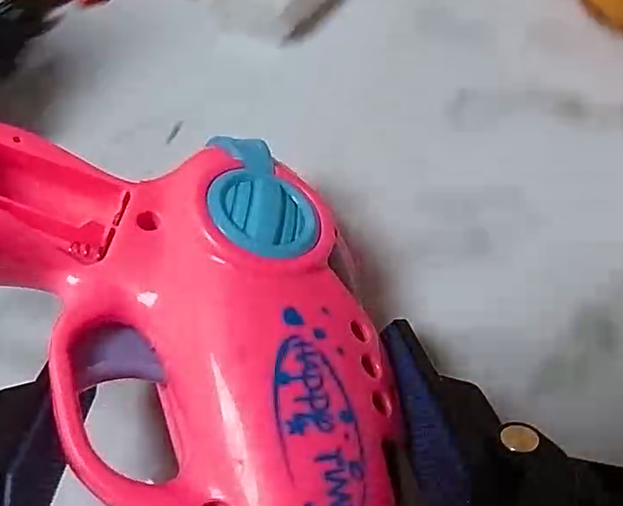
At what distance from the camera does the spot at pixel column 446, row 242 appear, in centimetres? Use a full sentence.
From the viewpoint of this photo, the spot at pixel column 446, row 242 is 13.0 cm away.
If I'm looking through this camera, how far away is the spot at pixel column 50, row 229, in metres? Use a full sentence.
Looking through the camera, the spot at pixel column 50, row 229 is about 0.095 m away.
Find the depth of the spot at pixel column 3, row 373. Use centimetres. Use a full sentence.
Measured from the camera, the spot at pixel column 3, row 373 is 13.0 cm away.
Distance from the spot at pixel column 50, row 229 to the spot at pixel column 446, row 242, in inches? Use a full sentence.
The spot at pixel column 446, row 242 and the spot at pixel column 50, row 229 sit about 3.6 in from each other.
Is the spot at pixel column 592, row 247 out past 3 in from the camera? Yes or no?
Yes.
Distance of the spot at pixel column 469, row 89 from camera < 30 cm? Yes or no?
Yes.
